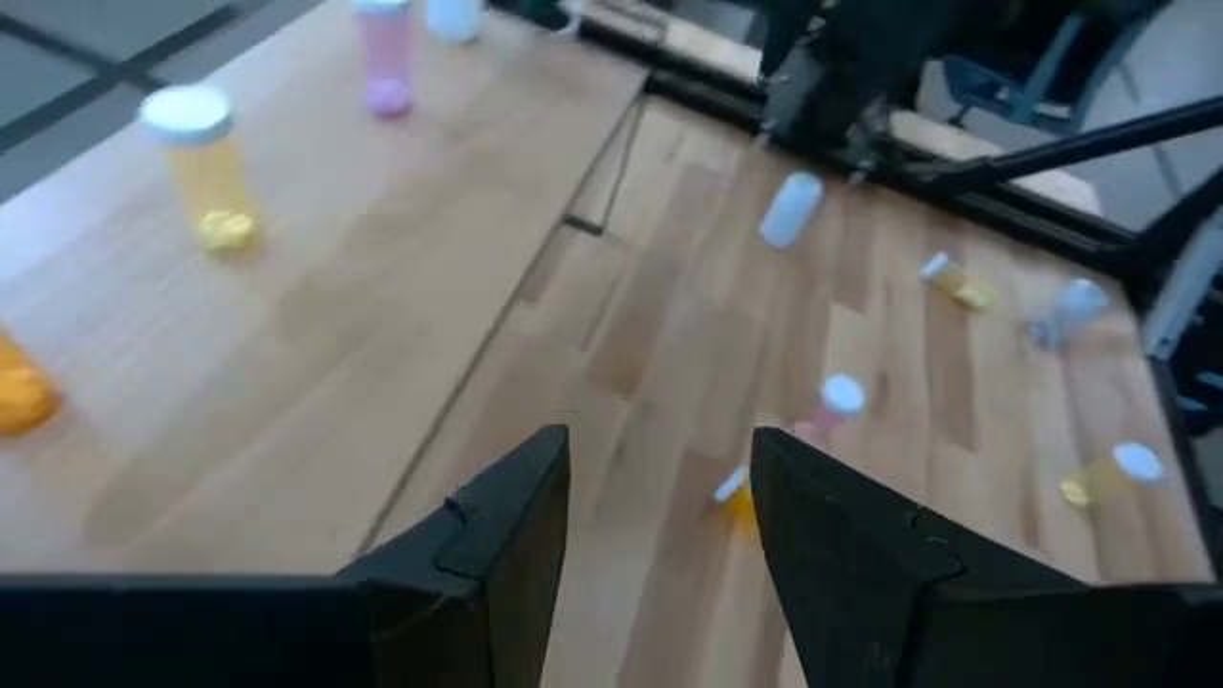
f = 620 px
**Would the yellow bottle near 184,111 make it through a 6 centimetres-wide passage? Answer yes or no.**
yes

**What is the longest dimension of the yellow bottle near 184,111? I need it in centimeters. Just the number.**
6.3

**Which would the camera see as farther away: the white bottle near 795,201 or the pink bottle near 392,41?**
white bottle

